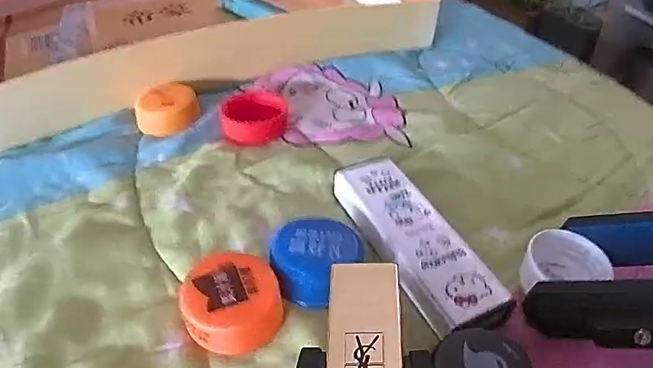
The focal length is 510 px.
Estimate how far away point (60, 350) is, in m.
0.128
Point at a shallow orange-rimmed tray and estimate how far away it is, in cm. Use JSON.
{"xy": [182, 75], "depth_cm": 22.5}
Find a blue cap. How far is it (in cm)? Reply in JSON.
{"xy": [315, 248], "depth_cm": 15.3}
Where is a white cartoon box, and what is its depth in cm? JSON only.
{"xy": [420, 239], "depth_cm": 16.3}
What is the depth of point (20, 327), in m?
0.130
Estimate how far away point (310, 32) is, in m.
0.250
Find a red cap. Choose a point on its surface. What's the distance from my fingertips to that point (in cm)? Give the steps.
Where the fingertips would meet: at (367, 365), depth ≈ 13.1 cm
Red cap: at (253, 118), depth ≈ 21.8 cm
Ahead = object depth - fingertip depth = 21.8 - 13.1 = 8.7 cm
Right of the fingertips ≈ -5.1 cm
Down from the fingertips ≈ -8.5 cm
Straight-line distance = sqrt(ahead^2 + right^2 + down^2) = sqrt(8.7^2 + (-5.1)^2 + (-8.5)^2) = 13.2 cm
